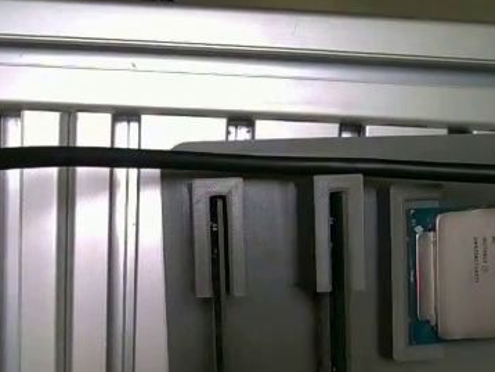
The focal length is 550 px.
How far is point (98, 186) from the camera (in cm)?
19.1
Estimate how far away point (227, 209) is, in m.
0.17
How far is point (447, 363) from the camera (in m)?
0.19
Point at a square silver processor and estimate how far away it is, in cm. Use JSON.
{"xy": [488, 280], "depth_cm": 17.5}
